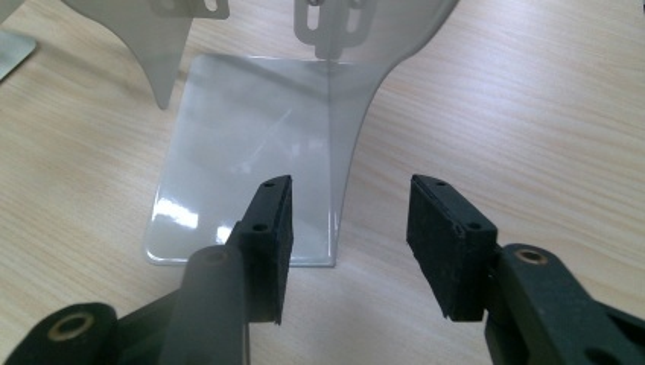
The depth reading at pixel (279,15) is 24.1 centimeters.
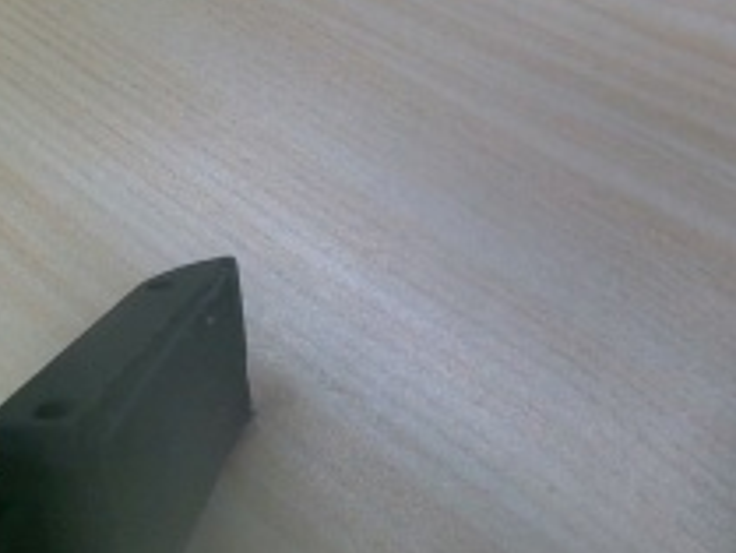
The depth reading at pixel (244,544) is 10.0 centimeters.
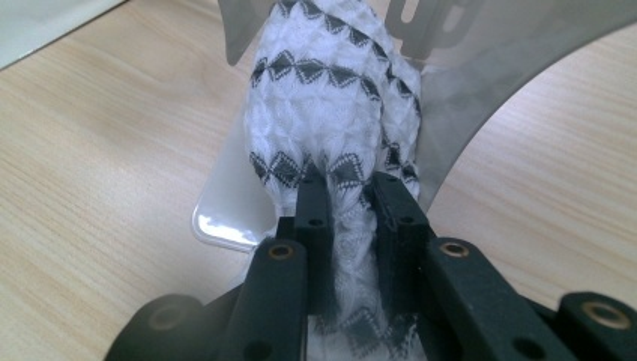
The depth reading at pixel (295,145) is 10.0 centimeters.
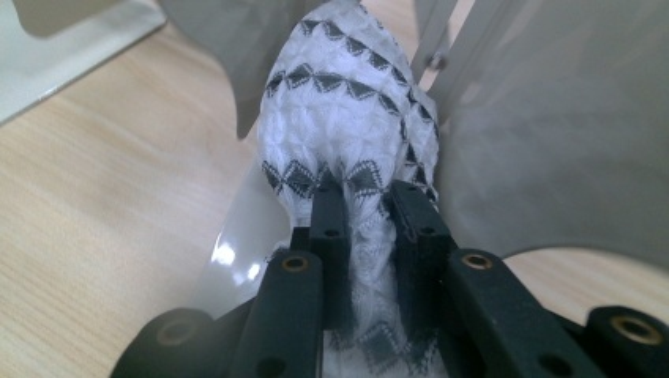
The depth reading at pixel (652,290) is 16.9 centimeters.
